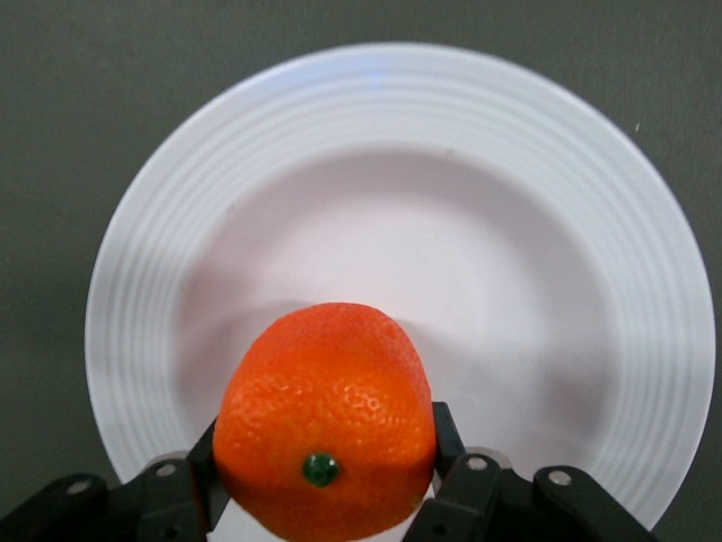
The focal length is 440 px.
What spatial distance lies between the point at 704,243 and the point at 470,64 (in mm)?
118

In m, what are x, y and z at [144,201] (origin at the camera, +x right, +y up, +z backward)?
(-0.075, 0.026, -0.149)

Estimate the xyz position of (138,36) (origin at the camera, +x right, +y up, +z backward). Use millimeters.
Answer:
(-90, 95, -173)

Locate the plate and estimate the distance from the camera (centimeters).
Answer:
[609, 226], 14.2 centimeters

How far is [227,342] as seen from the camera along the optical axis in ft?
0.562

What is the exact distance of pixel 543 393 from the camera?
16.7 cm

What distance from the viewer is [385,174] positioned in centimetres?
15.5

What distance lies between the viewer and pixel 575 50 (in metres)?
0.162

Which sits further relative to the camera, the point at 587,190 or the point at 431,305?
the point at 431,305

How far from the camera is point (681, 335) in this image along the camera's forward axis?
0.472 feet

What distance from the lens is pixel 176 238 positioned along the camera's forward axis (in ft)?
0.503

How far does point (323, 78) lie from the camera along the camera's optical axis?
0.139 metres

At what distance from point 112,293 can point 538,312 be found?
156 mm

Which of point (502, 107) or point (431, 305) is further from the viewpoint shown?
point (431, 305)

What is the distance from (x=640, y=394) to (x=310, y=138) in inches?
5.61

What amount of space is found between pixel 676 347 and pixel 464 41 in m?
0.132

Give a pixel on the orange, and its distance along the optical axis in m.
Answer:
(325, 424), 0.110 m

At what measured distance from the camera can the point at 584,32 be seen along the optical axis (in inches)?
6.32

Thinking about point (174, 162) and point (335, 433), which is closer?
point (335, 433)
